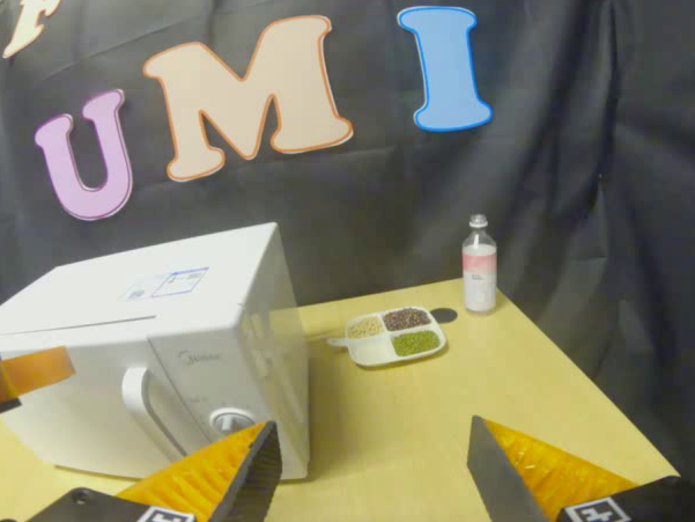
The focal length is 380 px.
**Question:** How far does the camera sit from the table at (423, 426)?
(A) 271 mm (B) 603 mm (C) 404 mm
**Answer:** C

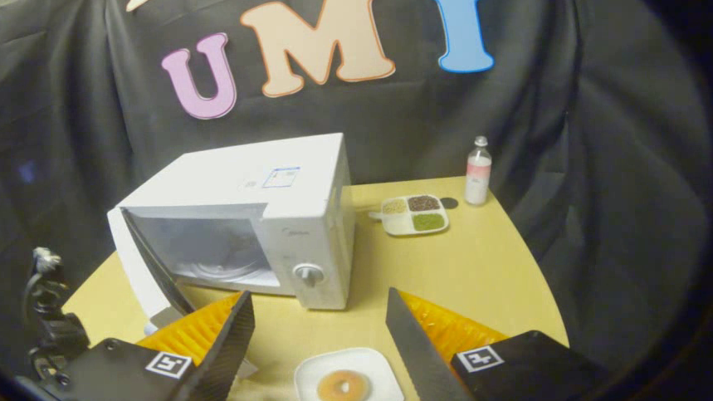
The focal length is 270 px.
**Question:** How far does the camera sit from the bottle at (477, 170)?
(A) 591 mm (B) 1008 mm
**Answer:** A

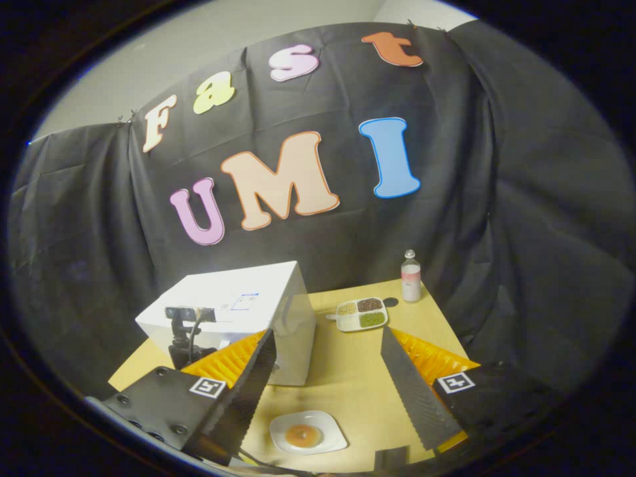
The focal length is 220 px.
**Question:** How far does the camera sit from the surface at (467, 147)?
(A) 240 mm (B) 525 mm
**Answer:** B

